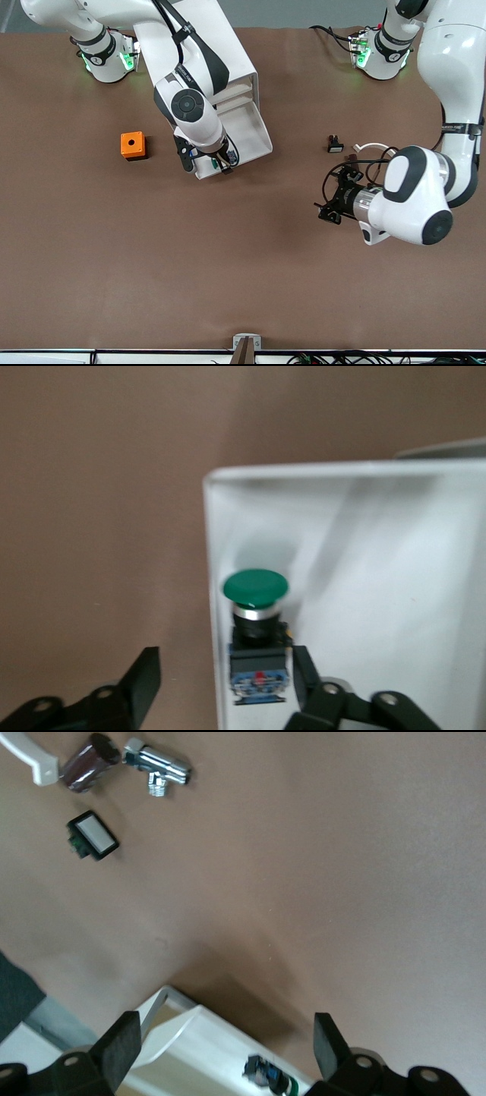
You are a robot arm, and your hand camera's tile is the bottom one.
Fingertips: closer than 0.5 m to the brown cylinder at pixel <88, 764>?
yep

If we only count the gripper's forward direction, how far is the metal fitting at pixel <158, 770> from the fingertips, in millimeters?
114

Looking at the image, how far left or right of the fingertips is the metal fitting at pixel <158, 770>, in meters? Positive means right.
-0.067

